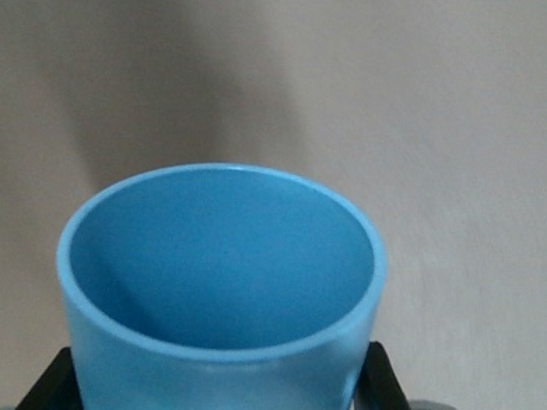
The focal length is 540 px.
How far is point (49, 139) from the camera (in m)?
0.255
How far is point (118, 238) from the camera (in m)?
0.163
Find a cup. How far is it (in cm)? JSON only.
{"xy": [221, 284], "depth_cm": 18.7}
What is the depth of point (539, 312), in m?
0.269
